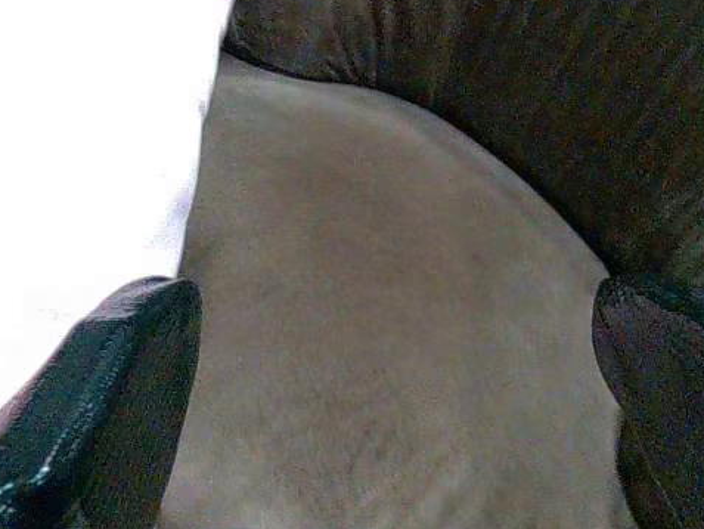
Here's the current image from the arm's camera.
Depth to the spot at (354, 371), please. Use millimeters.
Around 455 millimeters.
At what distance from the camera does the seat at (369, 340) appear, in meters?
Around 0.474 meters.
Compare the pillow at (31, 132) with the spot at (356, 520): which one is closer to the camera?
The pillow at (31, 132).
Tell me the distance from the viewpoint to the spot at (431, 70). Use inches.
Around 29.2 inches.
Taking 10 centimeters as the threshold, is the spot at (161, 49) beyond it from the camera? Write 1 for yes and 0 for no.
1
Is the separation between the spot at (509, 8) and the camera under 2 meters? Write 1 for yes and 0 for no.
1
